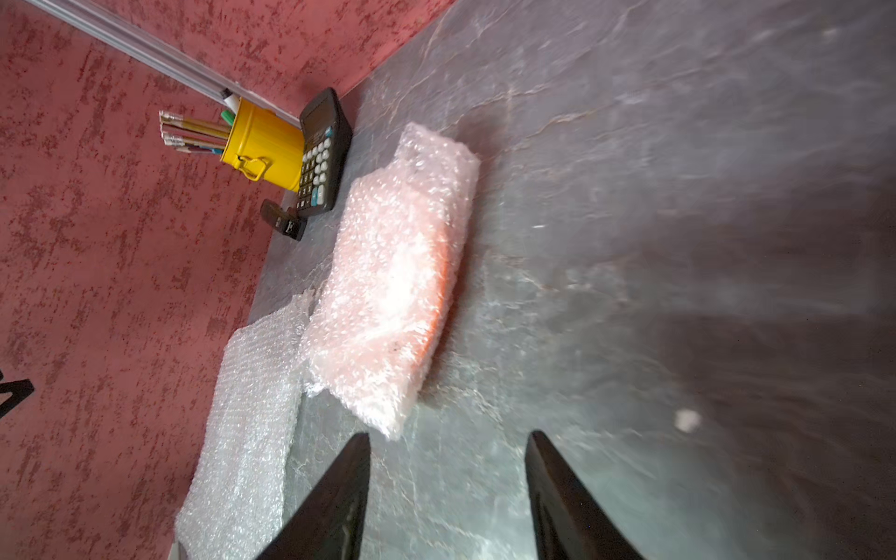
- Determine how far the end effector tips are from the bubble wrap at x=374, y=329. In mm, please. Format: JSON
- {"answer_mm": 111}
